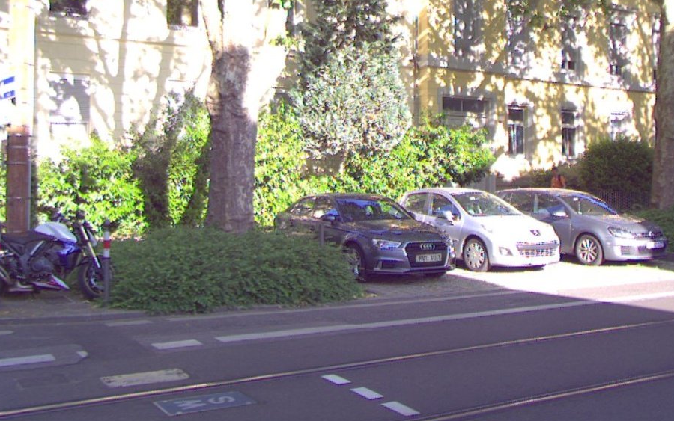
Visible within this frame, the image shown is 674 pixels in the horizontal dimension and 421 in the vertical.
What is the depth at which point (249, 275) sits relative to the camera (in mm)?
9768

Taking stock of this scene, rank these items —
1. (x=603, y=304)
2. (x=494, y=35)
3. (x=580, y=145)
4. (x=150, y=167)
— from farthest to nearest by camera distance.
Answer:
(x=580, y=145)
(x=494, y=35)
(x=150, y=167)
(x=603, y=304)

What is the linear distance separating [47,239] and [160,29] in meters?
13.5

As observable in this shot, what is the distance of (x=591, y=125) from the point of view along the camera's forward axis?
107ft

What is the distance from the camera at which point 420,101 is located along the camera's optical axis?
26.4m

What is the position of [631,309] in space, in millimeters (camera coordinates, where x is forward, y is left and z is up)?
(8939, -3441, -1104)

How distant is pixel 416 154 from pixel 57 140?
1121cm

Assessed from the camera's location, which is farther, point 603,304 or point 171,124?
point 171,124

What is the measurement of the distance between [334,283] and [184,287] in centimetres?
223

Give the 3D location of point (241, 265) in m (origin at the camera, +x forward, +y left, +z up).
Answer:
(9.82, 1.29, -0.70)

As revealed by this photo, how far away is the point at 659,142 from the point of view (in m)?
17.6

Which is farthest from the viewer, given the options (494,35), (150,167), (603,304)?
(494,35)

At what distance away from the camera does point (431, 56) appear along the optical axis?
2634 centimetres

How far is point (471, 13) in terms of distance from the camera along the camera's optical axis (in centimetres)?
2765

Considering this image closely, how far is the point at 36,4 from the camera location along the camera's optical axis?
19665 millimetres

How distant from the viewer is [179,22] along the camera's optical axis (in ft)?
72.7

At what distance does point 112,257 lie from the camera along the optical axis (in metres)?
9.98

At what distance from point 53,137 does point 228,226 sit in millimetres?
11111

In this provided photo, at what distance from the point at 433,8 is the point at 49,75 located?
44.6 feet

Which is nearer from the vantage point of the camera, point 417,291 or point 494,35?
point 417,291

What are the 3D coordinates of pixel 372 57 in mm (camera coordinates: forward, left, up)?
(20638, -969, 4152)

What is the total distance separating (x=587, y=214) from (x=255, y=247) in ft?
26.0

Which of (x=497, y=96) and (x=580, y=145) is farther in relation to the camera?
(x=580, y=145)
